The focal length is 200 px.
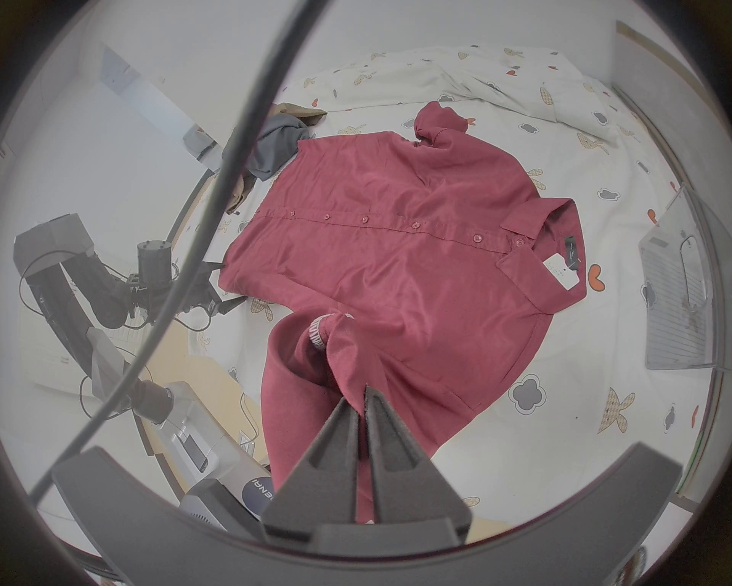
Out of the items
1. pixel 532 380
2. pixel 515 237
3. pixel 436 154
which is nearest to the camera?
pixel 532 380

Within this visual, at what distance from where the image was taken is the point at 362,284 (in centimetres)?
29.1

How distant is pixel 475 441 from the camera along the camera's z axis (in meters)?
0.184

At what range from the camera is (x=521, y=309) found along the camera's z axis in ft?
0.666

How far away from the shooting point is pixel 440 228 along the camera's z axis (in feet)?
0.881

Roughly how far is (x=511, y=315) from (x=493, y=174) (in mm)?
209

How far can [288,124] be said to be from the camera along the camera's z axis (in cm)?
46.5

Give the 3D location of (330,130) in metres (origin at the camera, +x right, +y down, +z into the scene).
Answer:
(-0.109, -0.509, 0.504)

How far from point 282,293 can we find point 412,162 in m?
0.328

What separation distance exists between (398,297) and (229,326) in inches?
15.04

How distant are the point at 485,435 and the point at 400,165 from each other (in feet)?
1.479

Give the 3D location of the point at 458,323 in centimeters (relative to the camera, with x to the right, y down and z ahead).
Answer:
(11.4, 3.6, 22.7)

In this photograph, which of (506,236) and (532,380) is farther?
(506,236)

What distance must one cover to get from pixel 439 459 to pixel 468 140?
1.479 ft

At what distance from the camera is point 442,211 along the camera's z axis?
27.1 cm

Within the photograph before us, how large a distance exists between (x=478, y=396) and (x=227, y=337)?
484 millimetres

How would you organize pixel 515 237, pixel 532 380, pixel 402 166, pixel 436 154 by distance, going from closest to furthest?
pixel 532 380 → pixel 515 237 → pixel 436 154 → pixel 402 166

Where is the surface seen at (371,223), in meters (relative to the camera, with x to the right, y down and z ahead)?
(0.011, -0.115, 0.316)

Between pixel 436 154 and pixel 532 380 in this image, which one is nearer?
pixel 532 380

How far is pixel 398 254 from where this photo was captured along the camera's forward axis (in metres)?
0.278

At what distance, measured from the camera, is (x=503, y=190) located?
0.230m

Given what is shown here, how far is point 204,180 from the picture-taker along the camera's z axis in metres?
2.087

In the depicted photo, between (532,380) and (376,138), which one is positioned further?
(376,138)
